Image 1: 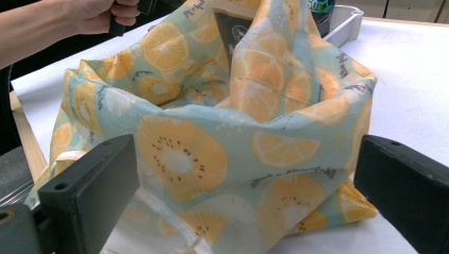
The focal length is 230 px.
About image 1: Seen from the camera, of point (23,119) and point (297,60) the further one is point (23,119).
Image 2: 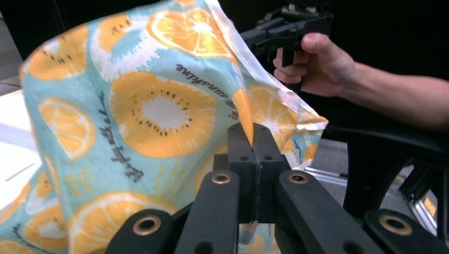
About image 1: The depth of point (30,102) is 0.382 metres.
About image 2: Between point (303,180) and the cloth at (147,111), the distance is 0.089 metres.
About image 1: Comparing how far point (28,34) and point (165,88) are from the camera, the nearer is point (165,88).
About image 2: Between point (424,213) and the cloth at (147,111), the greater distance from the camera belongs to point (424,213).
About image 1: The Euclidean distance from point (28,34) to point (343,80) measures 0.402 metres.
